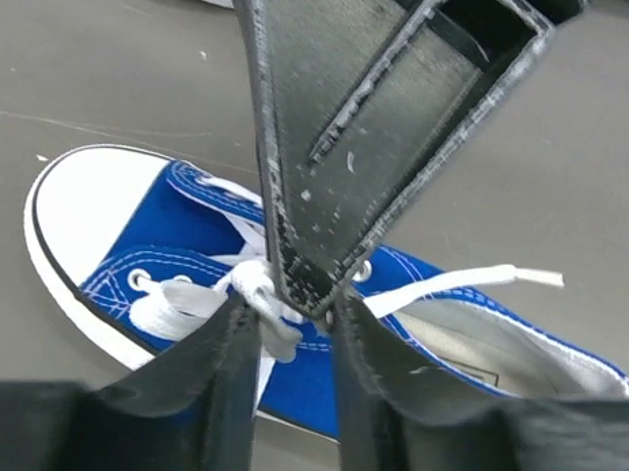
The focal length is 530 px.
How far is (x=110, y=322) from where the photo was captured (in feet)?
0.703

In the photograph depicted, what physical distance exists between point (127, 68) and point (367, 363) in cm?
28.5

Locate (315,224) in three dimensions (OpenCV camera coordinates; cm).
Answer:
(0.0, -0.3, 12.1)

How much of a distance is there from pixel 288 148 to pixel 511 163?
22.4 centimetres

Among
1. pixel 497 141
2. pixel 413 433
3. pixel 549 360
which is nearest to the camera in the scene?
pixel 413 433

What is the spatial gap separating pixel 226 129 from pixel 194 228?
0.096m

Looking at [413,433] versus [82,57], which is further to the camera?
[82,57]

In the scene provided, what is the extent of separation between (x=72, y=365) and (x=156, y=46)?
0.200 metres

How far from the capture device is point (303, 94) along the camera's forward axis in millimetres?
117

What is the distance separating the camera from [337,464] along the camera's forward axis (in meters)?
0.226

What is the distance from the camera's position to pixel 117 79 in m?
0.310

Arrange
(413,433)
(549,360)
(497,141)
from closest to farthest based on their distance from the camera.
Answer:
(413,433) < (549,360) < (497,141)

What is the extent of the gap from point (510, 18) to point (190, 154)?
21.2 cm

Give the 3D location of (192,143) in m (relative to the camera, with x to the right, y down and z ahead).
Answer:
(-0.069, -0.052, 0.294)

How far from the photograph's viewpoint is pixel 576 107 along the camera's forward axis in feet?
1.086

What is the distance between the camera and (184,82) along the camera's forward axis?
0.314m

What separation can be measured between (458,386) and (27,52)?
1.100ft

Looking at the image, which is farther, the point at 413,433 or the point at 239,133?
the point at 239,133

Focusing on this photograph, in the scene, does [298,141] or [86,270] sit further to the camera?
[86,270]

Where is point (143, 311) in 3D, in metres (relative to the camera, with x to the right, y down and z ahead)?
(-0.070, 0.031, 0.214)

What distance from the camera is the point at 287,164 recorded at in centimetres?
11.8

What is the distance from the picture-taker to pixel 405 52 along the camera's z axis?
0.385 feet

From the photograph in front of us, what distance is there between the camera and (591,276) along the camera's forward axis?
0.916 feet
